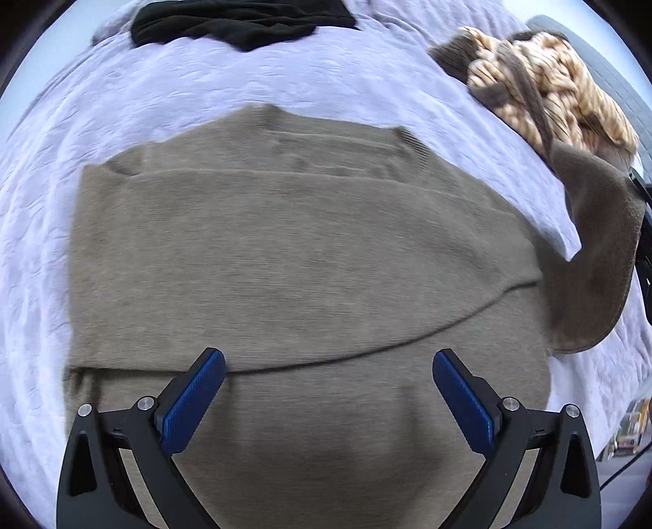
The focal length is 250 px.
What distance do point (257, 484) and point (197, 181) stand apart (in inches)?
8.15

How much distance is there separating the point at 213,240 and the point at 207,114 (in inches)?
5.59

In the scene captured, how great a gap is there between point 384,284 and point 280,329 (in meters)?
0.07

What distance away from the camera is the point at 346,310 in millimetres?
153

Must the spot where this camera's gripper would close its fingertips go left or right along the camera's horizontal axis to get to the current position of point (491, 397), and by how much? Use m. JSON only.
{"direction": "right", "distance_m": 0.056}

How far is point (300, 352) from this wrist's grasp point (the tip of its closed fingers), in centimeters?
1.9

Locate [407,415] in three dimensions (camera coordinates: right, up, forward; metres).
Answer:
(0.051, -0.088, 0.139)

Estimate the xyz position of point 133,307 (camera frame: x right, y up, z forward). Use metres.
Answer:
(-0.123, -0.019, 0.125)

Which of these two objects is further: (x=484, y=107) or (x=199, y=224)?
(x=484, y=107)

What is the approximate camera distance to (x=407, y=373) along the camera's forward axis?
5.81 inches

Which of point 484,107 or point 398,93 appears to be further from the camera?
point 484,107

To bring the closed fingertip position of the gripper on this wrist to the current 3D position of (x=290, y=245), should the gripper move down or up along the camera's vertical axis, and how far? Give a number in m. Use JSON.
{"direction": "up", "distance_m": 0.055}

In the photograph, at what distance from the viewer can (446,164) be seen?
213 millimetres

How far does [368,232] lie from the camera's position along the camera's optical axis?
17.3 centimetres

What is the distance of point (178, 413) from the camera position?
0.06 meters

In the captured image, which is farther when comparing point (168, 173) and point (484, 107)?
point (484, 107)

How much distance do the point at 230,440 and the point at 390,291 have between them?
5.41 inches

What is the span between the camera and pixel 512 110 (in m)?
0.28

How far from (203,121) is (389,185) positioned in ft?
0.59

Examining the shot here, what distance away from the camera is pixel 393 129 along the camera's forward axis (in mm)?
207

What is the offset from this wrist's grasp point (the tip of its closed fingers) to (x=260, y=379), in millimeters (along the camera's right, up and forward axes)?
(-38, -23, 1)

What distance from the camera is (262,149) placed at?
174mm

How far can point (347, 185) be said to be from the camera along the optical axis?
181mm

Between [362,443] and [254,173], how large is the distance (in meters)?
0.20

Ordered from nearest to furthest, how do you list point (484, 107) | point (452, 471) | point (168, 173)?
1. point (452, 471)
2. point (168, 173)
3. point (484, 107)

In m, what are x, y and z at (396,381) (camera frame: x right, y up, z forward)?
(0.043, -0.065, 0.145)

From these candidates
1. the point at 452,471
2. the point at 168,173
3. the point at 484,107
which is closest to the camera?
the point at 452,471
